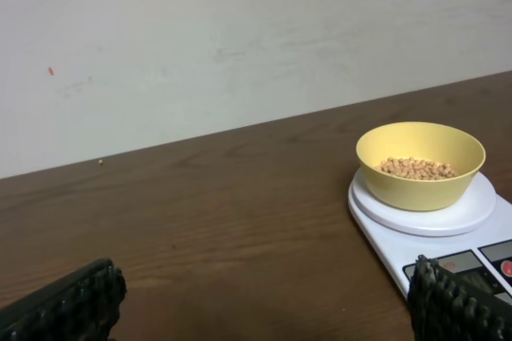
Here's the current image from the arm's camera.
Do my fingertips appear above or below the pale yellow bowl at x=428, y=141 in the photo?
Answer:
below
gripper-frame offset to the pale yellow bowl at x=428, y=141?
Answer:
18.0 centimetres to the right, 5.0 centimetres down and 25.5 centimetres forward
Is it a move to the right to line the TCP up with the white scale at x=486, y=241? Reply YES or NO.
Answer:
YES
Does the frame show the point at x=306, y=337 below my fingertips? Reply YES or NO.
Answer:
YES
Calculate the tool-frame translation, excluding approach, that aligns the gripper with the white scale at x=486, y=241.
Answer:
19.8 centimetres to the right and 10.7 centimetres down
